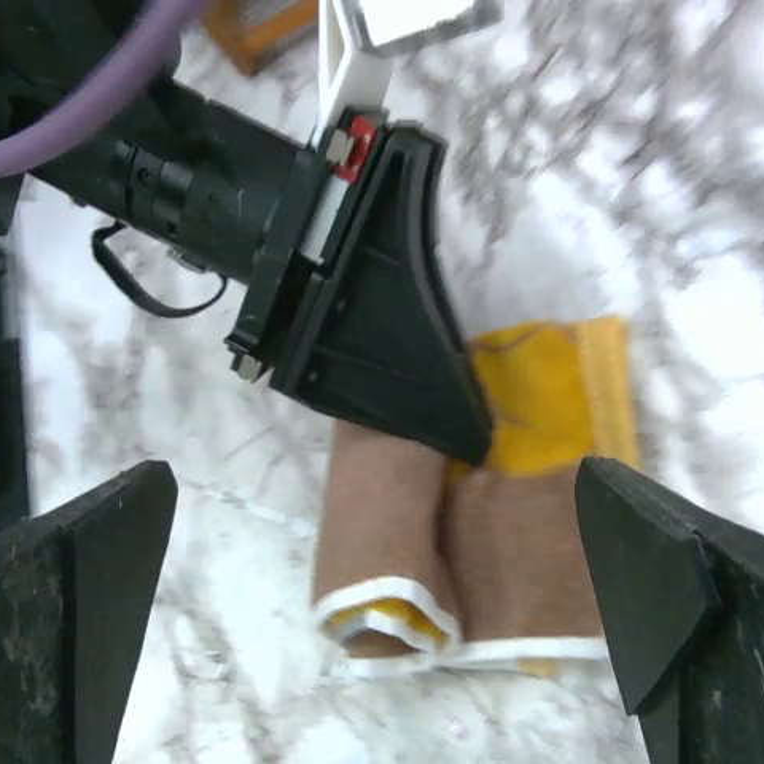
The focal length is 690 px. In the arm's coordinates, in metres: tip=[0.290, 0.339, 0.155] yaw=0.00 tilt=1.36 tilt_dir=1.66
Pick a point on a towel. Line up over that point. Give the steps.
Towel: pixel (451, 576)
Where the gripper would land: (508, 575)
Gap right in the picture ≈ -0.019 m
Gap up in the picture ≈ -0.001 m
Picture right, in the arm's axes = (cos(yaw), sin(yaw)) = (cos(0.00), sin(0.00)) = (1.000, 0.000)
Picture up, in the arm's axes = (-sin(yaw), cos(yaw)) = (0.000, 1.000)
Move = gap right · picture right + gap up · picture up = -0.019 · (1.000, 0.000) + (-0.001) · (0.000, 1.000) = (-0.019, -0.001) m
New position = tip + move = (0.290, 0.339) + (-0.019, -0.001) = (0.271, 0.338) m
Length of the move = √((-0.019)² + (-0.001)²) = 0.019 m
Lined up before moving (within 0.02 m)? 0.019 < 0.02, so yes
